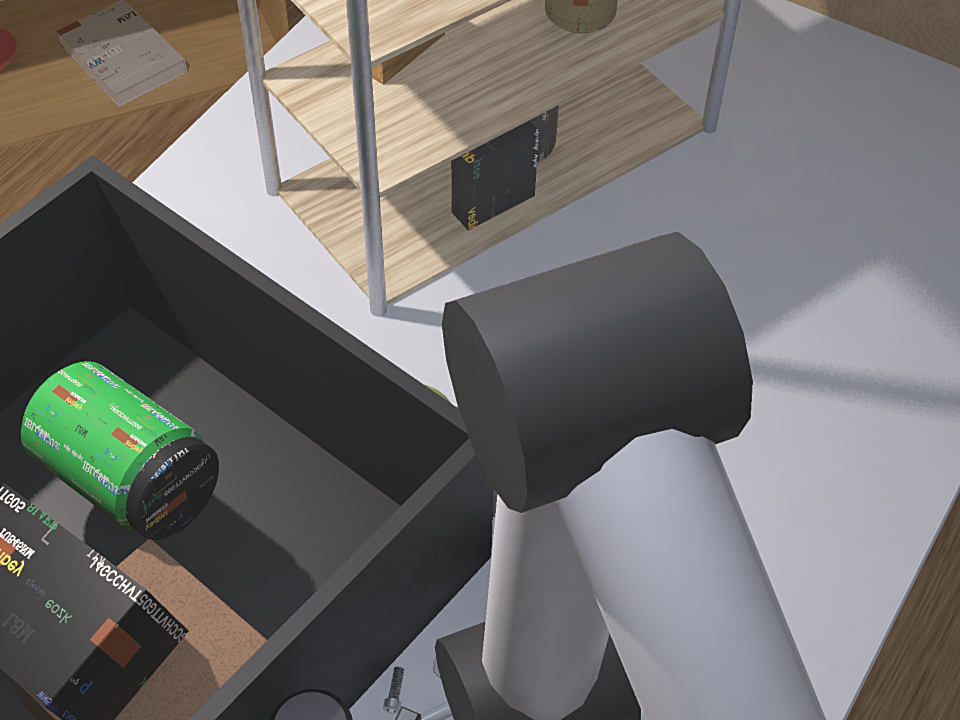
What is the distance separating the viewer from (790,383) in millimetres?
1232

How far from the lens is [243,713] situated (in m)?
0.905

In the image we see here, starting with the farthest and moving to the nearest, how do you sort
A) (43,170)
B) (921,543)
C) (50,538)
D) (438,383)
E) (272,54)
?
(43,170), (272,54), (438,383), (921,543), (50,538)

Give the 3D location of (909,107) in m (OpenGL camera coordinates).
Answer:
(0.412, 0.242, -1.426)

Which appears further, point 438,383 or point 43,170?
point 43,170

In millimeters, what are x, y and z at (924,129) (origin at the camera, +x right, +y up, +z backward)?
(421, 218, -1408)

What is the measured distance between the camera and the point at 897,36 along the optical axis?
1473 millimetres

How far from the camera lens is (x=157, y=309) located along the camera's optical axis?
123.0 cm

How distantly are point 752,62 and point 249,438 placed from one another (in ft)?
2.085

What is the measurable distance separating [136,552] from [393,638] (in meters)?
0.191

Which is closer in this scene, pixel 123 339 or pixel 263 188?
pixel 123 339

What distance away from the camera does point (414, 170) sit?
1.176m

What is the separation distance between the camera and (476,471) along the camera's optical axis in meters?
1.004

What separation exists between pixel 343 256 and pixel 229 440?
207 mm

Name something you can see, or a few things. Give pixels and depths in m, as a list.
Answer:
- bolt [394,692]: 1.057 m
- jar [120,450]: 1.028 m

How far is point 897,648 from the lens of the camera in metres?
1.817

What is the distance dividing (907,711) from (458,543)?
0.932m

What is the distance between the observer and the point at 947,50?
1452 millimetres
